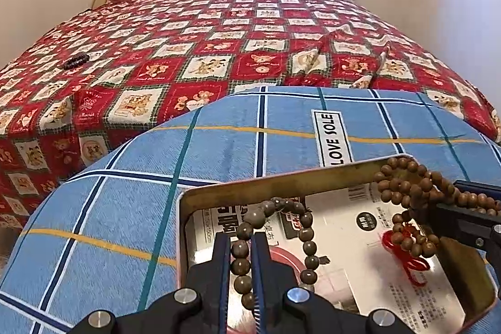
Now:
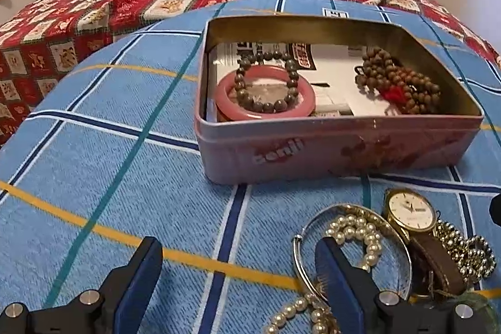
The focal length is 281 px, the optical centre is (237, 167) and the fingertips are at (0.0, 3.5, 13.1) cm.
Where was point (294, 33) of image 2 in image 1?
[284, 187]
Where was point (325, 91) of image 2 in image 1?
[325, 270]
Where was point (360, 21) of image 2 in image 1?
[362, 160]
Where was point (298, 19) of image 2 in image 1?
[289, 176]
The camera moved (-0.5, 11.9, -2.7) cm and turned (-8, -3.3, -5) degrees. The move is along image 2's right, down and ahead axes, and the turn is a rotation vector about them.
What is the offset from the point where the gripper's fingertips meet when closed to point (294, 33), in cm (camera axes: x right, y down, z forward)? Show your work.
In image 1: (284, 187)
Lens distortion: too large to triangulate
Depth by eye ≈ 24.2 cm
Right of the camera ≈ 5.4 cm
Down from the camera ≈ -12.8 cm
Offset = (right, down, depth) - fingertips = (5.4, -12.8, 24.2) - (0.0, 3.5, 13.1) = (5.4, -16.3, 11.1) cm
If I closed now, would that point be between the fingertips? no
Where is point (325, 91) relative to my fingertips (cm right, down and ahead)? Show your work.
In image 1: (325, 270)
Lens distortion: too large to triangulate
Depth by eye ≈ 22.2 cm
Right of the camera ≈ 7.4 cm
Down from the camera ≈ -6.5 cm
Offset = (right, down, depth) - fingertips = (7.4, -6.5, 22.2) - (0.0, 3.5, 13.1) = (7.4, -10.0, 9.1) cm
If I closed now, would that point be between the fingertips? no
